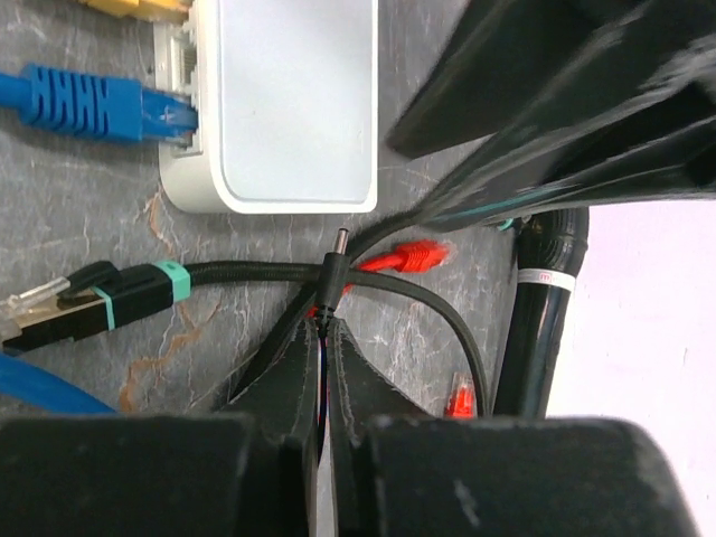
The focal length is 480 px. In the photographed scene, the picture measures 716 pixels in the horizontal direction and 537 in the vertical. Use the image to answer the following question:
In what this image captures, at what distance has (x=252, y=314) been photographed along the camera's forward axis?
6.00 inches

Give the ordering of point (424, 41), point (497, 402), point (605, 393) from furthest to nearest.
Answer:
point (605, 393) > point (497, 402) > point (424, 41)

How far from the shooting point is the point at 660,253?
43.3 cm

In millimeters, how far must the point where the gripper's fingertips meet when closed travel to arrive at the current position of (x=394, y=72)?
122

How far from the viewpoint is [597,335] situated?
44.7 cm

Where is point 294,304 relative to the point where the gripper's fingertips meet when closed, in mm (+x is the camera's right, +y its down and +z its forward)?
(-11, -5, 18)

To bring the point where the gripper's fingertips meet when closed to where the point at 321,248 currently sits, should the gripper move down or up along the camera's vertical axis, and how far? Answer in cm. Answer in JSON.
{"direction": "up", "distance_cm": 2.5}

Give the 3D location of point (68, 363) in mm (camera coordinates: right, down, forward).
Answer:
(-66, 22, 106)

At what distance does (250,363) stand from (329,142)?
0.240 ft

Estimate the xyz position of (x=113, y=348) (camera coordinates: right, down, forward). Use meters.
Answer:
(-0.060, 0.020, 0.115)

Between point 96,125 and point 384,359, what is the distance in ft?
0.51

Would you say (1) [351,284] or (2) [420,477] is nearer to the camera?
(2) [420,477]

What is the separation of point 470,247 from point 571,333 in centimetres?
22.5

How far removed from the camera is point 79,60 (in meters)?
0.10

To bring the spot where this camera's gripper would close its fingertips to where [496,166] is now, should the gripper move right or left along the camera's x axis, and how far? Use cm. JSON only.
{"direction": "right", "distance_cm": 4.8}

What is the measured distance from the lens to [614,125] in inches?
5.13

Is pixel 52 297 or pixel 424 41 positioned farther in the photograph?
pixel 424 41

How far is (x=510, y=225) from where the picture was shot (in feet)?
1.05

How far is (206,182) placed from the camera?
0.369 ft

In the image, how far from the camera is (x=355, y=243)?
0.629 feet

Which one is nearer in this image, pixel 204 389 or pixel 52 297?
pixel 52 297

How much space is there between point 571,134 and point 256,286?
3.84 inches

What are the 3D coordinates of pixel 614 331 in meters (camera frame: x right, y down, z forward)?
(0.227, 0.056, 0.440)

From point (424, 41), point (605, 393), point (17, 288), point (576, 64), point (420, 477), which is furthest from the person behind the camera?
point (605, 393)

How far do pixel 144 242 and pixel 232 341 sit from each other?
4.2cm

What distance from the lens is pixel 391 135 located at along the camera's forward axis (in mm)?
174

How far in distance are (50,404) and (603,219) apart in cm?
47.8
